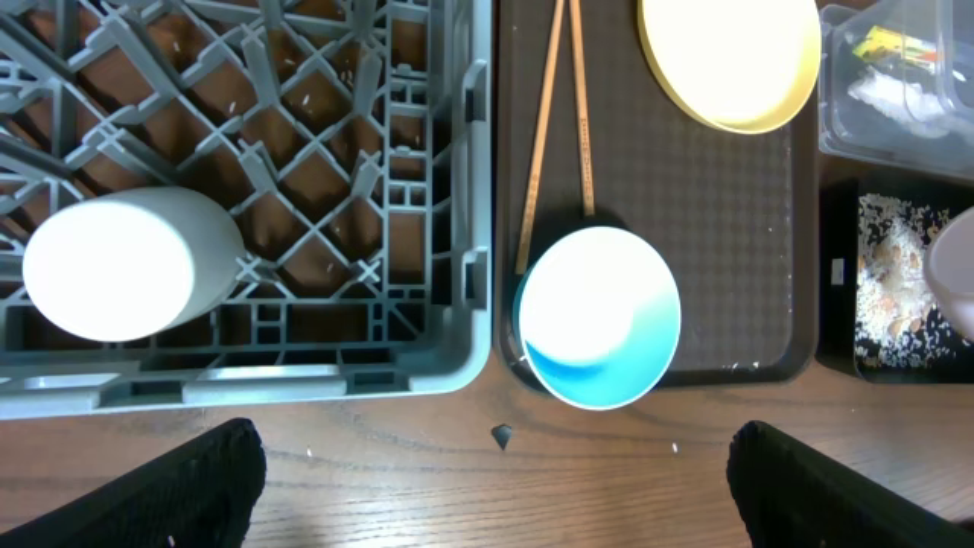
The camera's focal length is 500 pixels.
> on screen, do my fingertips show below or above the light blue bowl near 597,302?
Below.
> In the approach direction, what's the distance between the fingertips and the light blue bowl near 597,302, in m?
0.248 m.
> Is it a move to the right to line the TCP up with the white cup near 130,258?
Nope.
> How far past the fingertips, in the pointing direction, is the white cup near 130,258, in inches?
4.1 in.
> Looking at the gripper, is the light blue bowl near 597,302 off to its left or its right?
Right.
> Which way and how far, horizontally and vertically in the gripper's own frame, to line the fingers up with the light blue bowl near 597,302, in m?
Right: 0.079 m, down: 0.107 m.
